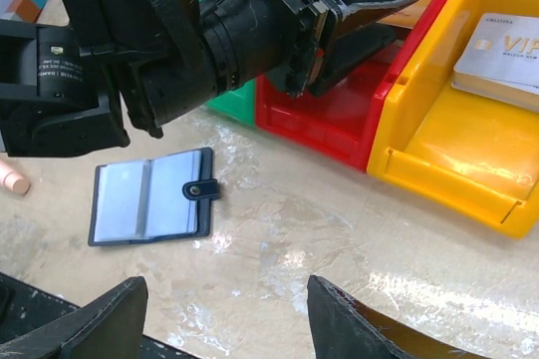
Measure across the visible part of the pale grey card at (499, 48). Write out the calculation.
Real size ≈ 6.4 cm
Endpoints: (494, 98), (503, 14)
Size in pixels = √((503 − 494)² + (98 − 14)²) = 84 px
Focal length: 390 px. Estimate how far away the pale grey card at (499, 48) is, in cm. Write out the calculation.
Depth = focal length × real size / size in pixels = 390 × 6.4 / 84 = 29.7 cm
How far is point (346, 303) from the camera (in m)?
0.11
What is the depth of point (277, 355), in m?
0.35
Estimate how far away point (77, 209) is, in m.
0.52
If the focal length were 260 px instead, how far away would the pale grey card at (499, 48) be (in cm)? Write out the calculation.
Depth = focal length × real size / size in pixels = 260 × 6.4 / 84 = 19.8 cm
